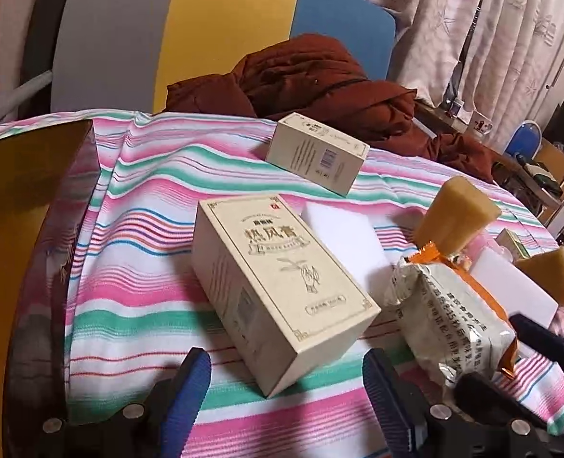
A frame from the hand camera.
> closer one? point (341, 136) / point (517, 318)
point (517, 318)
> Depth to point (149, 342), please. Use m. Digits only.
0.130
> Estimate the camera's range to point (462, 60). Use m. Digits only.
1.031
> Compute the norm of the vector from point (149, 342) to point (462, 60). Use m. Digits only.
1.536
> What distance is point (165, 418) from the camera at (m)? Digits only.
0.066
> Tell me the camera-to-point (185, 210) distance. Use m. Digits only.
0.216
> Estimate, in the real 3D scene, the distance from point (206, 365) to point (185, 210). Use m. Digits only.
0.137
